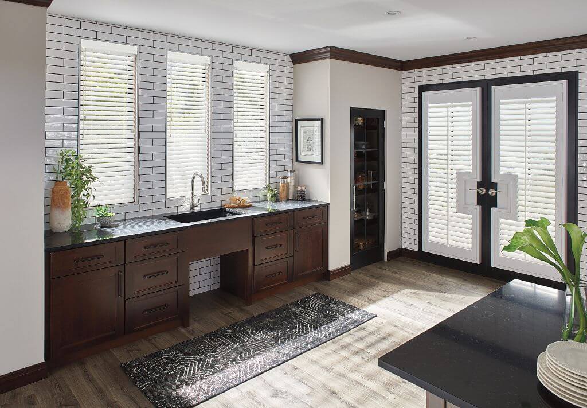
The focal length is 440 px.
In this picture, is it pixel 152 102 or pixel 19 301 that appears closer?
pixel 19 301

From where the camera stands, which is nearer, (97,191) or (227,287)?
(97,191)

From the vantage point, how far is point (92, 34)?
3900mm

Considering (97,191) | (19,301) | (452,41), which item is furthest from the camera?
(452,41)

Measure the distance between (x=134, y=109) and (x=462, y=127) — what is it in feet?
12.6

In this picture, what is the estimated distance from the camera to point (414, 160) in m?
6.06

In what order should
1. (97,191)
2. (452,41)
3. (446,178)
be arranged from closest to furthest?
(97,191) → (452,41) → (446,178)

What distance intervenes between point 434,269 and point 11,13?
16.9 ft

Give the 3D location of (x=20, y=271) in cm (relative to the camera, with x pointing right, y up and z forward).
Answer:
(-187, -46, 301)

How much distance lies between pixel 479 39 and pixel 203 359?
166 inches

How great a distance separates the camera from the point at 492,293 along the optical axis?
2.31 m

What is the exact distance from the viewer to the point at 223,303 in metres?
4.59

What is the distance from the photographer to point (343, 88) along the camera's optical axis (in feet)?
17.5

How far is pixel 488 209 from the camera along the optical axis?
5.34 meters

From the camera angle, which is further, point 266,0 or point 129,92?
point 129,92

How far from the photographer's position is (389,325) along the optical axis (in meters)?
4.07

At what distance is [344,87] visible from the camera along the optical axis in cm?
534

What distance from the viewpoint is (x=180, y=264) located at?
155 inches

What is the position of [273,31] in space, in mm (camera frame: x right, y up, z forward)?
(-201, 1706, 4340)

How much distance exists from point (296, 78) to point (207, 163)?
1669 millimetres

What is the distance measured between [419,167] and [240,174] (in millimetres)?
2497

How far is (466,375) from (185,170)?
3.74m

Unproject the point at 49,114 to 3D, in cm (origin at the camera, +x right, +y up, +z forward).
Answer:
(-206, 75, 370)
